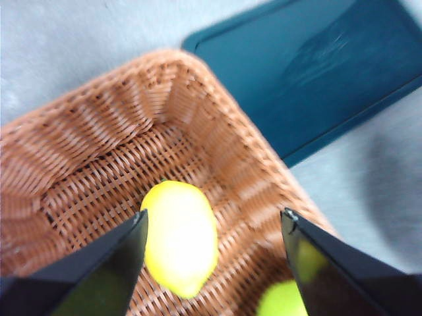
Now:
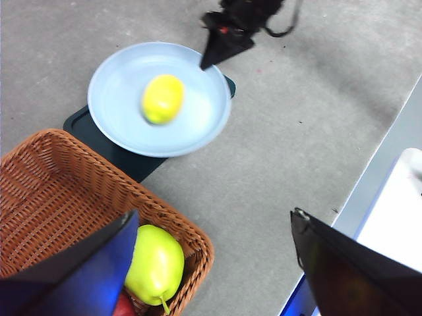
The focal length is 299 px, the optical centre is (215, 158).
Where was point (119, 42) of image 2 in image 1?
out of view
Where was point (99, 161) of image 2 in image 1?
[250, 140]
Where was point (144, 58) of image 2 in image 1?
out of view
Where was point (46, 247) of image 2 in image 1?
hidden
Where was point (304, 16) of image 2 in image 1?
out of view
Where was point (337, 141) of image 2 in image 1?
out of view
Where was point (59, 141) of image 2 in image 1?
[187, 79]
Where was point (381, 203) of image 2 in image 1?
out of view
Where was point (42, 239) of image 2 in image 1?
hidden
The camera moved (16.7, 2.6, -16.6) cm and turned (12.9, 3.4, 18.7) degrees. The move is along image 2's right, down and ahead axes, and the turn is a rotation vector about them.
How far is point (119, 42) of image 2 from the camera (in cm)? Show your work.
Match in image 1: out of view, so can't triangulate
Depth by eye ≈ 58.9 cm
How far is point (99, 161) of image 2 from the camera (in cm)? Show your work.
Match in image 1: (250, 140)
Lens distortion: small
Without the rotation = (250, 140) rotated by (-12.9, -3.4, -18.7) degrees = (236, 199)
Parallax in x = 236 − 99 = 137 px
Pixels from centre = 236 − 215 = 21 px
Depth = (focal length × move right − pixels from centre × move ahead) / parallax = (299 × 16.7 − 21 × (-16.6)) / 137 = (4993.3 − (-348.6)) / 137 = 5341.9 / 137 = 39.0 cm
